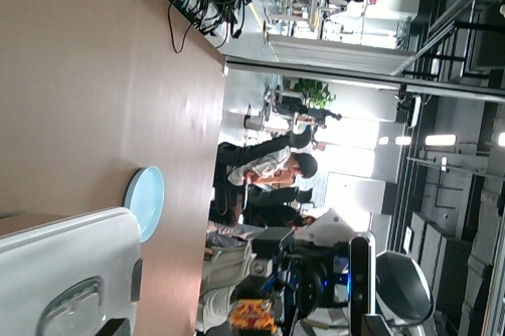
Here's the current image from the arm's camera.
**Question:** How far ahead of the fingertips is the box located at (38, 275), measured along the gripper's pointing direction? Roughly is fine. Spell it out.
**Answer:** Two hundred nine millimetres

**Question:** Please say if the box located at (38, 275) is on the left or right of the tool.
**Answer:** Left

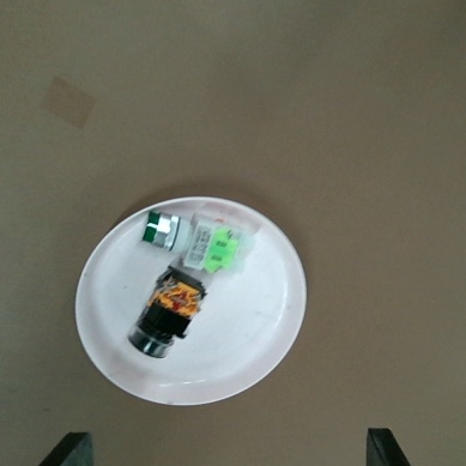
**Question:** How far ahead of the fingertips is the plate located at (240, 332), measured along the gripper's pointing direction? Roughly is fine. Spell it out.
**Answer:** Two hundred forty-eight millimetres

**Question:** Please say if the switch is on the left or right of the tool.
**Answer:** Left

